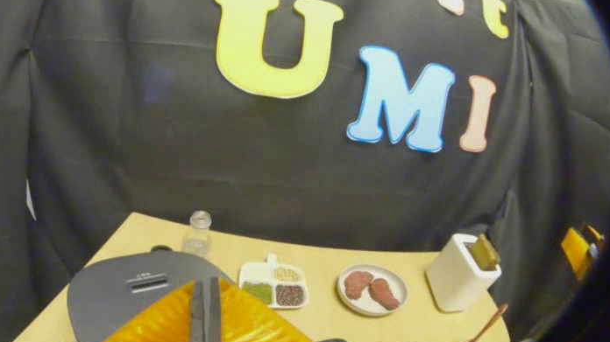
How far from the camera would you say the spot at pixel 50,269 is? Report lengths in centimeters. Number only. 64.4
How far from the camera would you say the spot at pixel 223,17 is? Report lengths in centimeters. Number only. 61.8
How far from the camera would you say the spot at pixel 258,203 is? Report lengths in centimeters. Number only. 82.9
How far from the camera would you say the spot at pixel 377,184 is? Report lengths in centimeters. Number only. 90.8
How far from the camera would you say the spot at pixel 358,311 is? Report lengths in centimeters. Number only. 60.6
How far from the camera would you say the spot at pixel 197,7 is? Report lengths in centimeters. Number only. 58.9
